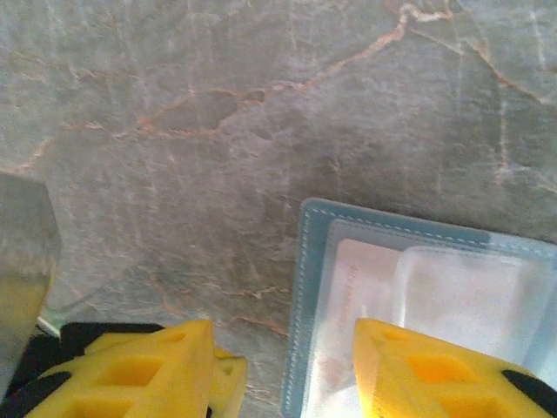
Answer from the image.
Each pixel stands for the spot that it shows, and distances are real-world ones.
1. Now find how far the spot at pixel x=429, y=171 is from the spot at pixel x=439, y=225.
17 millimetres
2. Now find how far the spot at pixel x=218, y=22 is from the spot at pixel x=535, y=150.
A. 117 millimetres
B. 63 millimetres
A
3. Now find how far the spot at pixel x=256, y=122 is from the spot at pixel x=318, y=16.
A. 81 millimetres
B. 23 millimetres
C. 43 millimetres
C
4. quick check: the spot at pixel x=429, y=171 or the spot at pixel x=218, y=22 closer to cam?
A. the spot at pixel x=429, y=171
B. the spot at pixel x=218, y=22
A
5. In terms of distance to the camera, which is greater: the spot at pixel x=299, y=58 or the spot at pixel x=535, y=150?
A. the spot at pixel x=299, y=58
B. the spot at pixel x=535, y=150
A
6. Compute the depth of the spot at pixel x=439, y=225 in camera coordinates.
A. 108 millimetres
B. 517 millimetres
C. 237 millimetres
D. 50 millimetres
A
7. What's nearer the camera in this picture, the spot at pixel x=256, y=122 or the spot at pixel x=318, y=16?
A. the spot at pixel x=318, y=16
B. the spot at pixel x=256, y=122
A
